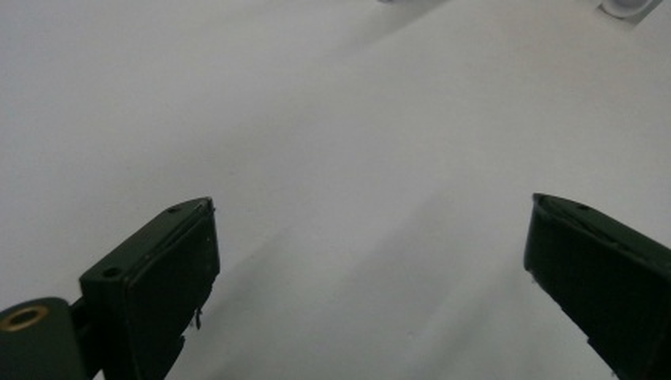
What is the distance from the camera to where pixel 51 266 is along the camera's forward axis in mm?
114

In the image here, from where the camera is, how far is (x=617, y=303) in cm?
6.4

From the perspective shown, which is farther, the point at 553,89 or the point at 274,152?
the point at 553,89

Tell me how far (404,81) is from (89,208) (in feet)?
0.48

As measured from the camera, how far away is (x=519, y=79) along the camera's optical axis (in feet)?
0.58

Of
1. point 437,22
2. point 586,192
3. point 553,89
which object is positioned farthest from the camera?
point 437,22

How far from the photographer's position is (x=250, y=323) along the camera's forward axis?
0.11m

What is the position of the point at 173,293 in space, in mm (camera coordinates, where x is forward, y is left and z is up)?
(69, 33, -21)

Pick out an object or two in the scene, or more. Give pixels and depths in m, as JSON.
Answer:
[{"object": "pale grey table", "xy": [333, 135], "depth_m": 0.150}, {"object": "brass-coloured rivet", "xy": [22, 317], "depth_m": 0.056}]

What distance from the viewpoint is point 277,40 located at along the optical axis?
181mm

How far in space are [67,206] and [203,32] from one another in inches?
4.31

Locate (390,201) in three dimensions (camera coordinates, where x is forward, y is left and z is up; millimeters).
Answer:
(135, -21, -5)

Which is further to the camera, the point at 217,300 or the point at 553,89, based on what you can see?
the point at 553,89

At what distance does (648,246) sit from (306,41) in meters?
0.17

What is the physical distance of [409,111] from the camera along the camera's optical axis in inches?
6.32

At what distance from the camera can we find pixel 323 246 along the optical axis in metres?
0.12

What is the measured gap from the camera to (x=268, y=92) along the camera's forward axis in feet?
0.53

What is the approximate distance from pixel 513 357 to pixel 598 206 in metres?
0.08
